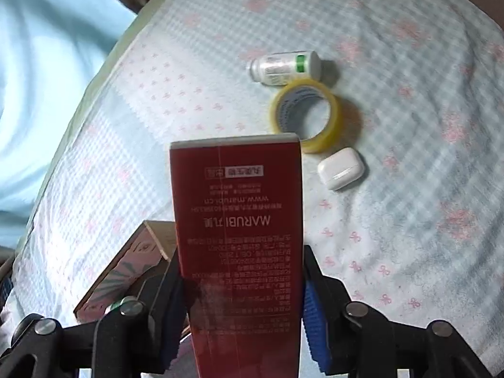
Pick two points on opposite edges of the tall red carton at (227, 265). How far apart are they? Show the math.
True span ≈ 4.2 cm
Opposite edges: (180, 268), (302, 261)
Apparent span = √((302 − 180)² + (268 − 261)²) = 122 px
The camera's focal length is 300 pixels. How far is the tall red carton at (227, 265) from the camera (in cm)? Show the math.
Distance from the camera = focal length × true span ÷ apparent span = 300 × 4.2 ÷ 122 = 10.3 cm
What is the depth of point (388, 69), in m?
0.354
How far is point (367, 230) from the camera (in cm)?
35.1
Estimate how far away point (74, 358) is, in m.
0.060
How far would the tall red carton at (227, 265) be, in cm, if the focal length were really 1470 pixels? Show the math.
Distance from the camera = focal length × true span ÷ apparent span = 1470 × 4.2 ÷ 122 = 50.6 cm
